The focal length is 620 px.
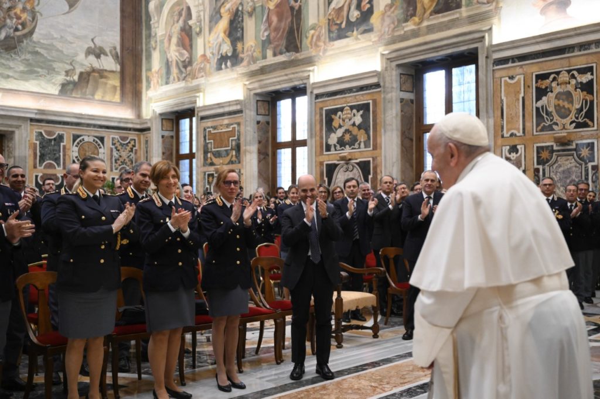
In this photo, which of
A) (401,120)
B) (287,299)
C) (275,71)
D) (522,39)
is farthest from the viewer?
(275,71)

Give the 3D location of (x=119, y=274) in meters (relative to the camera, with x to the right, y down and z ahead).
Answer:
(-1.36, 0.57, 4.69)

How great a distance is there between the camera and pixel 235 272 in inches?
213

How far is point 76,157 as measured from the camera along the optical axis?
19.8 m

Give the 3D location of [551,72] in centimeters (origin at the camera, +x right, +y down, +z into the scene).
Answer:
(457, -231, 1129)

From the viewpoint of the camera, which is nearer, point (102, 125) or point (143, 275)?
point (143, 275)

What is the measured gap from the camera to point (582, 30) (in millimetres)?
10758

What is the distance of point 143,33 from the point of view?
2103cm

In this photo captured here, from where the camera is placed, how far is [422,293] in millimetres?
2527

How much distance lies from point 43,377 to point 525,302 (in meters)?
5.00

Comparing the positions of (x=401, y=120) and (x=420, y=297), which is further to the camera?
(x=401, y=120)

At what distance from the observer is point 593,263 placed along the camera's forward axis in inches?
414

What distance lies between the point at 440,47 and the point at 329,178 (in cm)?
409

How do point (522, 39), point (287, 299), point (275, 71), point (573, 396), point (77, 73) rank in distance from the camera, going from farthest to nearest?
1. point (77, 73)
2. point (275, 71)
3. point (522, 39)
4. point (287, 299)
5. point (573, 396)

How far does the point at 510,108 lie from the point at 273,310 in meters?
7.46

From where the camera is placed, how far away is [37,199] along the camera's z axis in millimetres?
7160

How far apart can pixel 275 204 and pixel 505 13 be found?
6.03 metres

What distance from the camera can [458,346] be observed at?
253 centimetres

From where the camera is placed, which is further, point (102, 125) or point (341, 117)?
point (102, 125)

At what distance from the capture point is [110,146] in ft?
67.2

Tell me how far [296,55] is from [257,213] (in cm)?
769

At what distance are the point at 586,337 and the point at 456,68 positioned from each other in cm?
1151

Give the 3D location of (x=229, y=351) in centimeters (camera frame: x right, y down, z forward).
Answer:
(-62, 134, 548)
